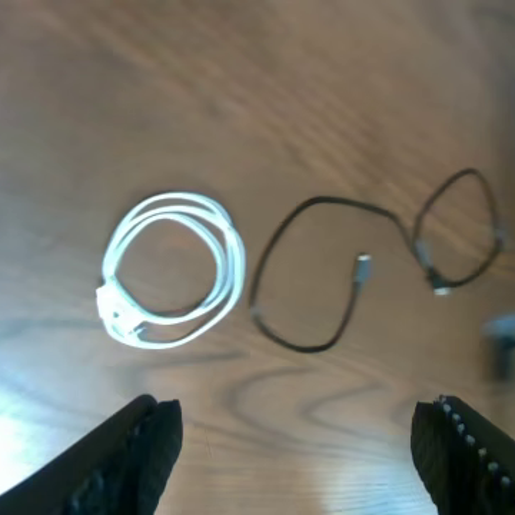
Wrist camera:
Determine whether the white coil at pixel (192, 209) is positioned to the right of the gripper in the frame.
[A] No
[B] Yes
[A] No
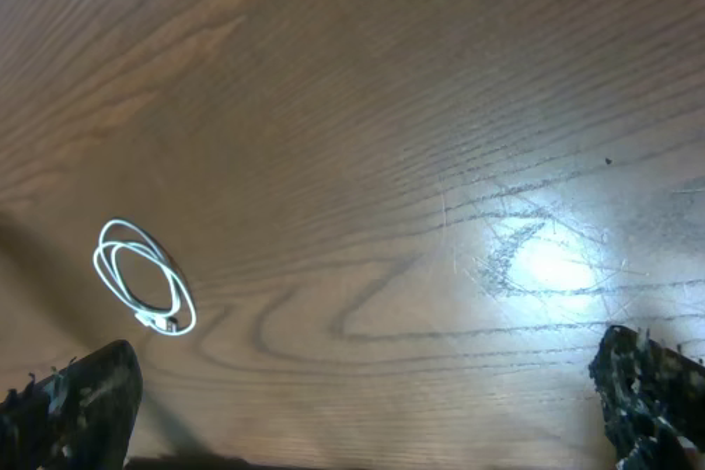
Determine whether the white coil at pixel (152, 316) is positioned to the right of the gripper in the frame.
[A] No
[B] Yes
[A] No
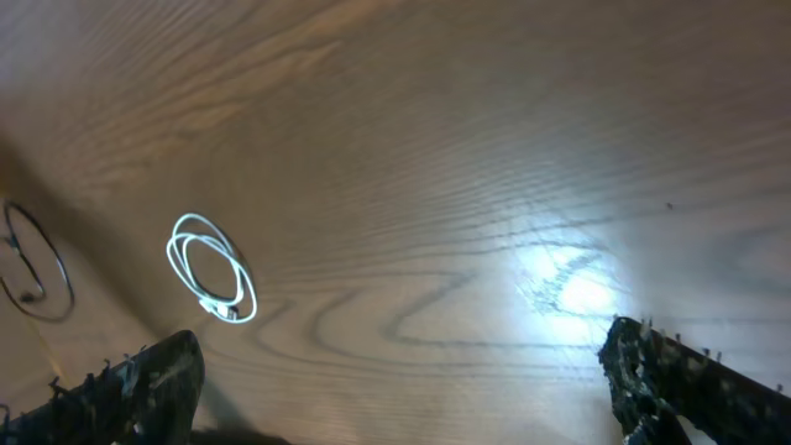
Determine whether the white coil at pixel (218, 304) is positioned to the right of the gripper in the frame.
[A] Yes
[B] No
[B] No
